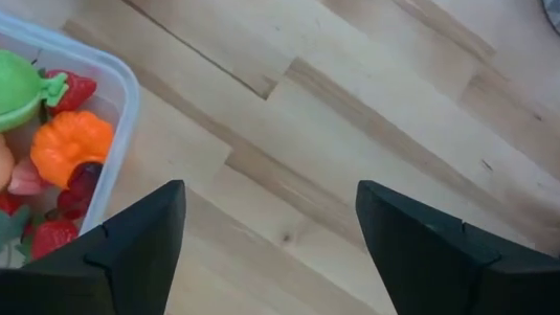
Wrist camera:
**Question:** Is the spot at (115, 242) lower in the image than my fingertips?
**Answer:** Yes.

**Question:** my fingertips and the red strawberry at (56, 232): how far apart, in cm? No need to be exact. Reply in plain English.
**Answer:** 18 centimeters, roughly.

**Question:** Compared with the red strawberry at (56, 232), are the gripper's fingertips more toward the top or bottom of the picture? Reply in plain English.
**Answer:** The gripper's fingertips are nearer the top of the picture than the red strawberry at (56, 232).

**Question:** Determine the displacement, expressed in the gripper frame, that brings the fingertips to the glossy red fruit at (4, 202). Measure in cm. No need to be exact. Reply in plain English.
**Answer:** 17 centimeters left, 6 centimeters down and 10 centimeters forward in the gripper frame.

